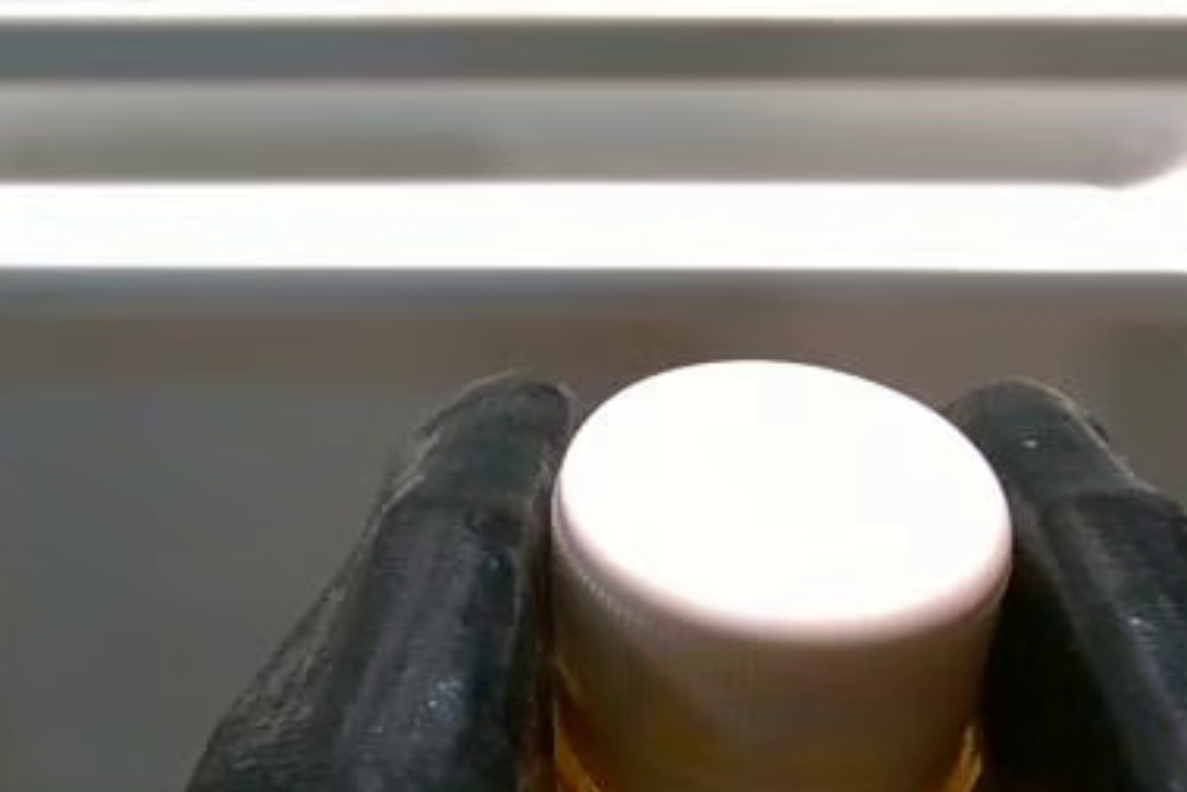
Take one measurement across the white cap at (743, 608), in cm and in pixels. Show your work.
Real size ≈ 2.5 cm
Edges: (555, 608), (991, 608)
Apparent size = 991 - 555 = 436 px
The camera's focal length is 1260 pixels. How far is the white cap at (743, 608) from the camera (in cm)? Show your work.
Depth = focal length × real size / apparent size = 1260 × 2.5 / 436 = 7.2 cm
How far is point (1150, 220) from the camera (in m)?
0.262
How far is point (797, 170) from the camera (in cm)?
26.6
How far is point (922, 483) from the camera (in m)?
0.078
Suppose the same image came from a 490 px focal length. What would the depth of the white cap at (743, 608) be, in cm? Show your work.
Depth = focal length × real size / apparent size = 490 × 2.5 / 436 = 2.8 cm
